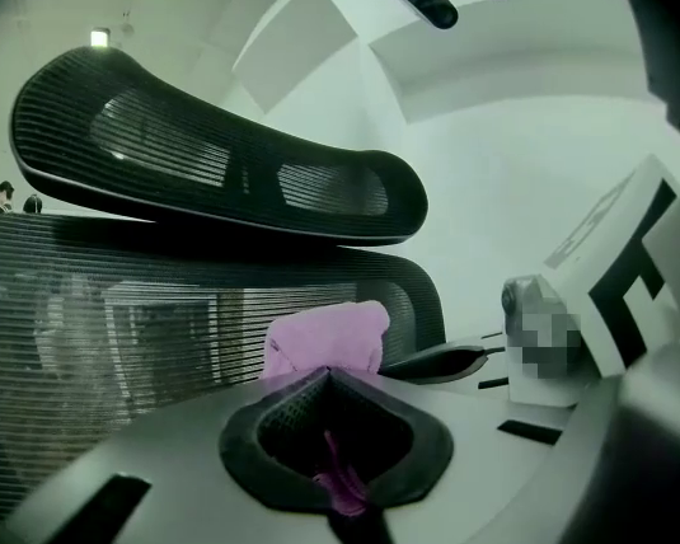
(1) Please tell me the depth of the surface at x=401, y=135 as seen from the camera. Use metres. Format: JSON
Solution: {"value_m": 0.412}
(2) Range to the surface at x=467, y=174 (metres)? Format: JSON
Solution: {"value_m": 0.359}
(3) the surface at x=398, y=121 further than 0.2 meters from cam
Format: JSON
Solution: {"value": true}
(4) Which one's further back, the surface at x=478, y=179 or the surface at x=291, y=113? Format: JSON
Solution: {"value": "surface at x=291, y=113"}
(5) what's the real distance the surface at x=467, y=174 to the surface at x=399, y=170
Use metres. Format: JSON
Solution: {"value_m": 0.235}
